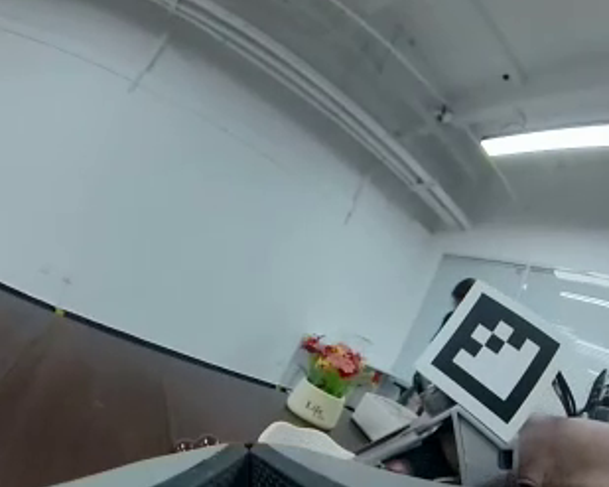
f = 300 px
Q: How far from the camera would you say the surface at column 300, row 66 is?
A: around 2.349 m
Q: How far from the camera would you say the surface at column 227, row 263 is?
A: around 2.664 m
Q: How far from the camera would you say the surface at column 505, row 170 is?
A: around 3.315 m
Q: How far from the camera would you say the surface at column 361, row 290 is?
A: around 3.403 m
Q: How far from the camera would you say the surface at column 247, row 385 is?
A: around 0.619 m
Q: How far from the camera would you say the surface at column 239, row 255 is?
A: around 2.715 m
